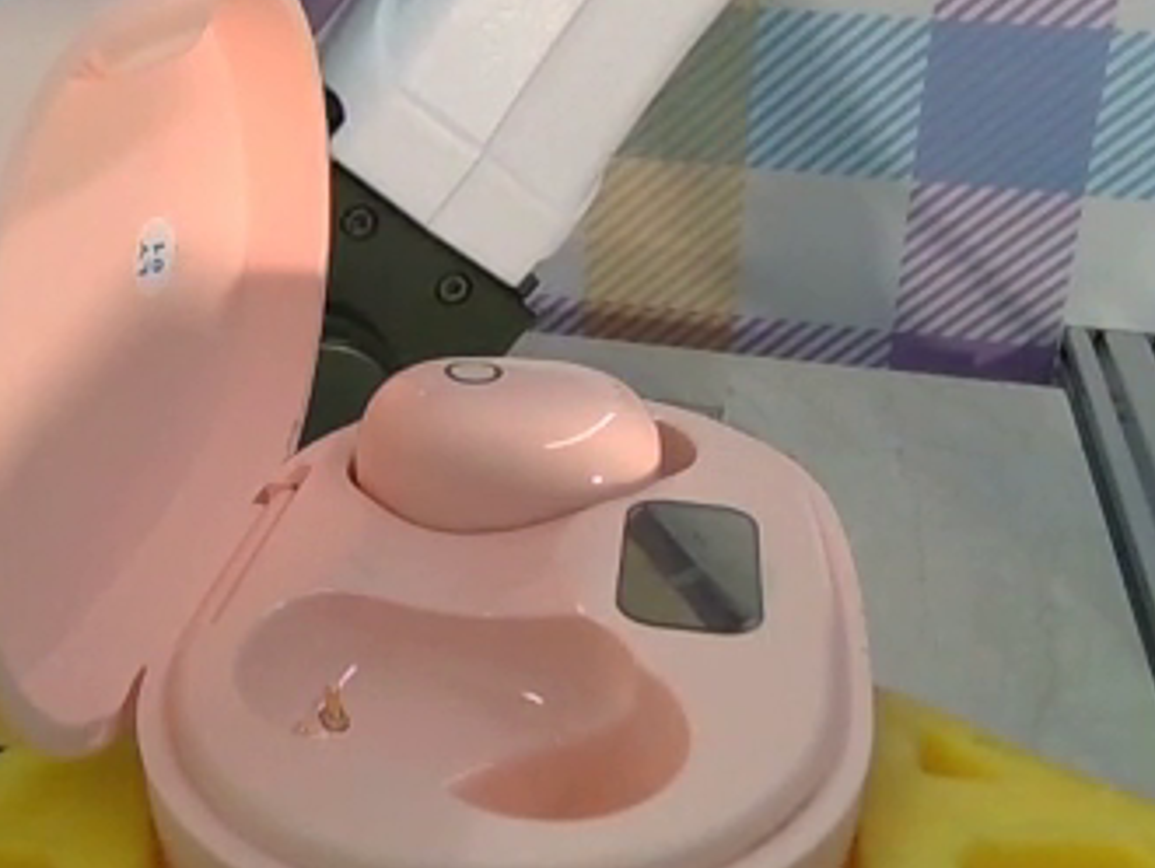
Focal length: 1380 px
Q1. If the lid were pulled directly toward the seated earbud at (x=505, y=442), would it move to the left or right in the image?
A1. right

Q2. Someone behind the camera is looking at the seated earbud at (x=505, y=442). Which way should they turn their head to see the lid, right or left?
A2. left

